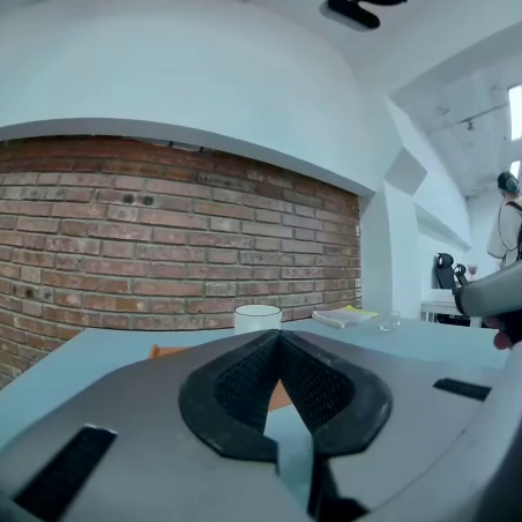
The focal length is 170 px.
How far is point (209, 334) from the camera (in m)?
0.523
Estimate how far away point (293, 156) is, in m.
0.632
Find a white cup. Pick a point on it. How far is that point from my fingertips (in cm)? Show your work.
Where the fingertips would meet: pixel (285, 328), depth ≈ 11.0 cm
White cup: pixel (252, 318), depth ≈ 23.1 cm
Forward = object depth − fingertip depth = 23.1 − 11.0 = 12.1 cm
Right of the fingertips ≈ -3.7 cm
Down from the fingertips ≈ 4.3 cm
Straight-line distance = √(forward² + right² + down²) = √(12.1² + (-3.7)² + 4.3²) = 13.4 cm
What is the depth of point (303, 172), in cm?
74.7
